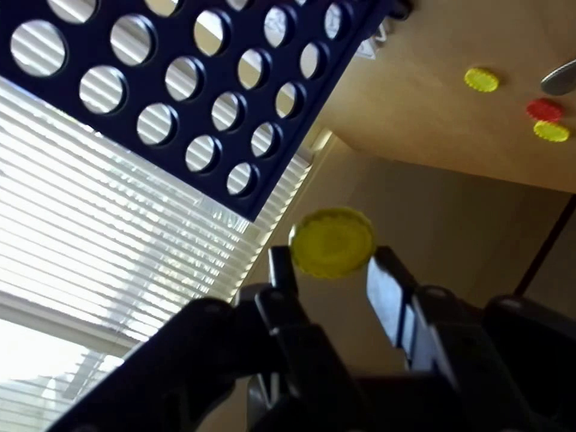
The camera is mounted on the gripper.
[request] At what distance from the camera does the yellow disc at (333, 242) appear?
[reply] 0.154 m
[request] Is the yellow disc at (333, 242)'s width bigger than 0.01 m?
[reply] yes
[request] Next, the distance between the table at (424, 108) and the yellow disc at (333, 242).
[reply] 0.509 m
